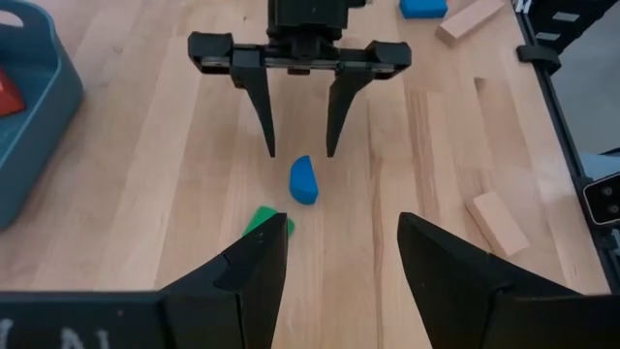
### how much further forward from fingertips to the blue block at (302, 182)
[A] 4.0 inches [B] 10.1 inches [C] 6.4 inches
C

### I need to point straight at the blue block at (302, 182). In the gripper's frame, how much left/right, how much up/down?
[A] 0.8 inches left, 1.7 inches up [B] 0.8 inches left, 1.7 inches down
B

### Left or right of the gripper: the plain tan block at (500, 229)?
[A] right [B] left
A

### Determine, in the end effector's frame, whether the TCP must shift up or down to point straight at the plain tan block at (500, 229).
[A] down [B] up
A

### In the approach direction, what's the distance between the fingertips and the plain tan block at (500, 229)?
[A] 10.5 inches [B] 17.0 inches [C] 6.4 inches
C

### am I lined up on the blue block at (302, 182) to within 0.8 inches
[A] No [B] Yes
A

